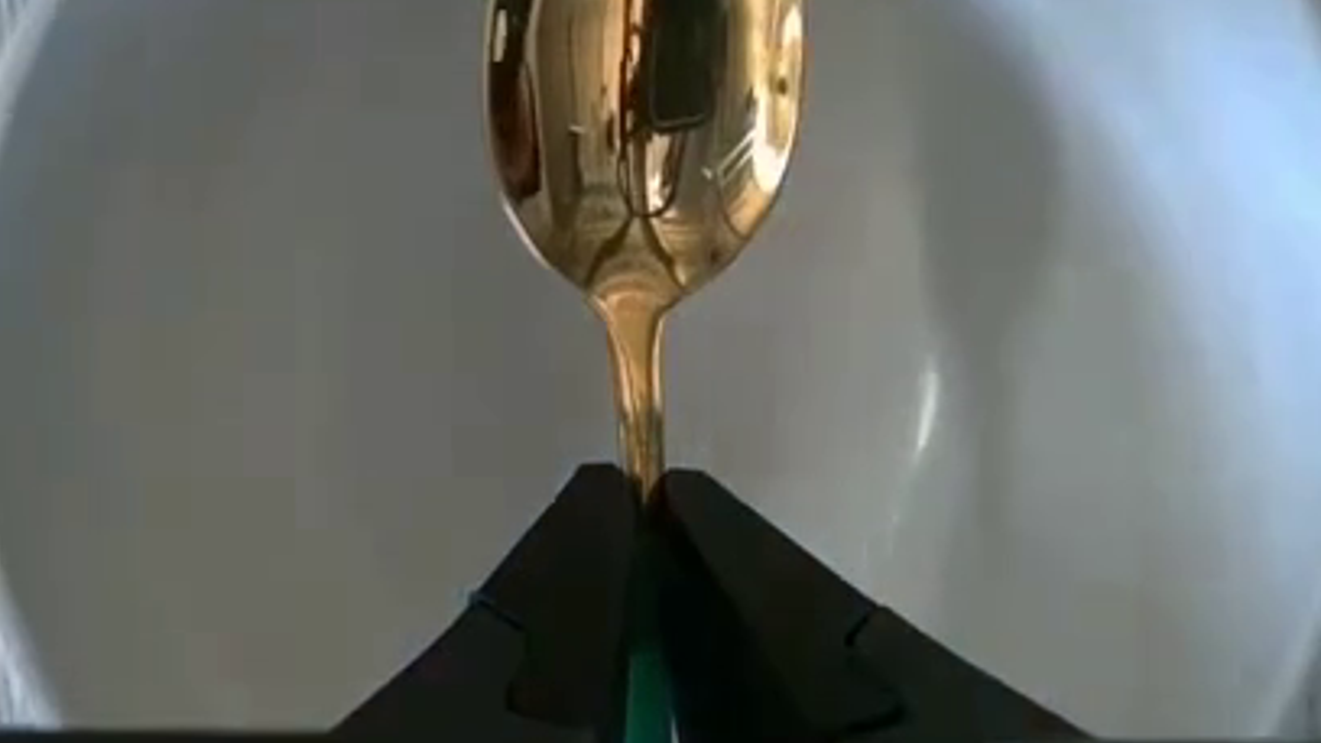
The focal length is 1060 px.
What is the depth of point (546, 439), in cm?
17.2
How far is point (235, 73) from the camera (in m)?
0.167
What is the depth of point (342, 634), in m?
0.170
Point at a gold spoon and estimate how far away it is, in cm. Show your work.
Pixel: (647, 14)
Opposite edges: (491, 128), (796, 128)
Apparent size = 796 − 491 = 305 px
Actual size ≈ 3.1 cm
Depth = focal length × actual size / apparent size = 1060 × 3.1 / 305 = 10.8 cm
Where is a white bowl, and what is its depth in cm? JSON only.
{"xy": [196, 400], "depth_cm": 16.6}
